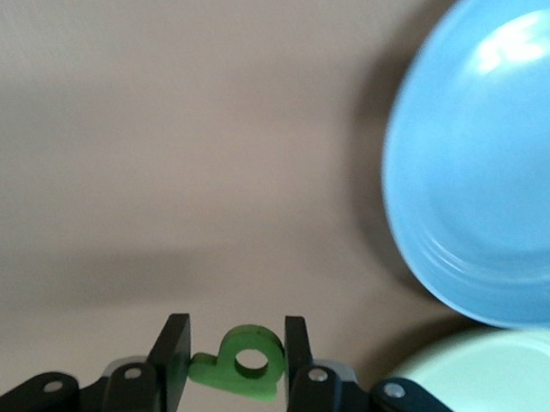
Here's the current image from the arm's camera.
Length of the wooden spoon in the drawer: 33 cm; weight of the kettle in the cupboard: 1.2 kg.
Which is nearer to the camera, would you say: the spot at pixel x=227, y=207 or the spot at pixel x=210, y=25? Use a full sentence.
Of the spot at pixel x=210, y=25 and the spot at pixel x=227, y=207, the one nearer the lens is the spot at pixel x=210, y=25.

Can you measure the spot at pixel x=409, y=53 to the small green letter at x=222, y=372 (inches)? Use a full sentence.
The estimated distance from the small green letter at x=222, y=372 to the spot at pixel x=409, y=53 is 6.7 inches.

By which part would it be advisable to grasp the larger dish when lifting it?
By its rim.

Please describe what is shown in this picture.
A black gripper holds a small green piece with a hole in it above a pale surface, with a blue dish and a partly visible mint-green dish at the right.

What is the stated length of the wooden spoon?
The stated length of the wooden spoon is 33 cm.

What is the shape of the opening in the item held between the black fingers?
The opening is round.

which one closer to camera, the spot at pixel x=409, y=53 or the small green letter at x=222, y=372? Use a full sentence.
Of the spot at pixel x=409, y=53 and the small green letter at x=222, y=372, the shallower in depth is the small green letter at x=222, y=372.

